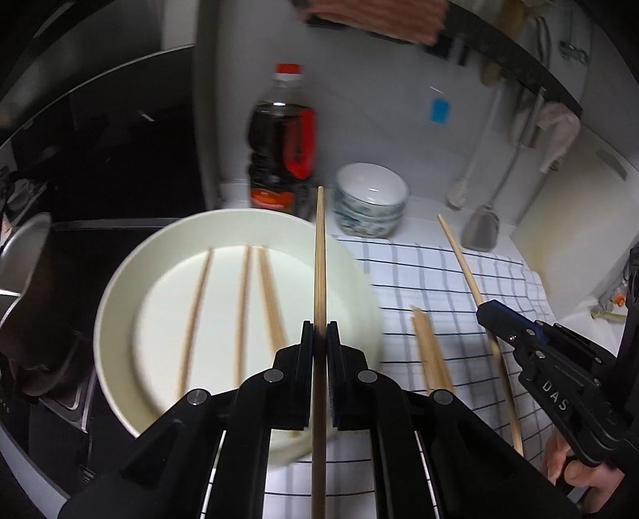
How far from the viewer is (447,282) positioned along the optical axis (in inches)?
14.43

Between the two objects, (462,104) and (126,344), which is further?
(462,104)

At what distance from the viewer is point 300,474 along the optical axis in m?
0.174

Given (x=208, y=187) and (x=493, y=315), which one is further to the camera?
(x=208, y=187)

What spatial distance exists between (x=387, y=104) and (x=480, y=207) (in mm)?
262

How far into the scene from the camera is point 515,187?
415mm

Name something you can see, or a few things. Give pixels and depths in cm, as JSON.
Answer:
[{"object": "metal spatula", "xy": [481, 229], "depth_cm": 39.4}, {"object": "red cap", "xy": [288, 69], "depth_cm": 22.3}, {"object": "single wooden chopstick", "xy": [319, 255], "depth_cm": 15.6}, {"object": "dark grid", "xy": [439, 280], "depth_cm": 36.7}]

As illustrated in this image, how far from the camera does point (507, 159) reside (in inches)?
14.28

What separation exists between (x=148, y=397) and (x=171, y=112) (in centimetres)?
34.6

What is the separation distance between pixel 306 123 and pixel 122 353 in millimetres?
341

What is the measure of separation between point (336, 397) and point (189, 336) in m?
0.218

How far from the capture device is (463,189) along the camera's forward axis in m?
0.415

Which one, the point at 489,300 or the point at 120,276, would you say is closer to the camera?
the point at 120,276

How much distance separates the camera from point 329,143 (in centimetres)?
37.7

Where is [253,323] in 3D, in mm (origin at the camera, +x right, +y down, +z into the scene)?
(-72, 62, 257)

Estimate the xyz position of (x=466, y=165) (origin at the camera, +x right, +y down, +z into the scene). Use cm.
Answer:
(28.9, -20.0, 39.1)

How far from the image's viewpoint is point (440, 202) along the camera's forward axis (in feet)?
1.519

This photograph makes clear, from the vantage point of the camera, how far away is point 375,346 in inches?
8.05
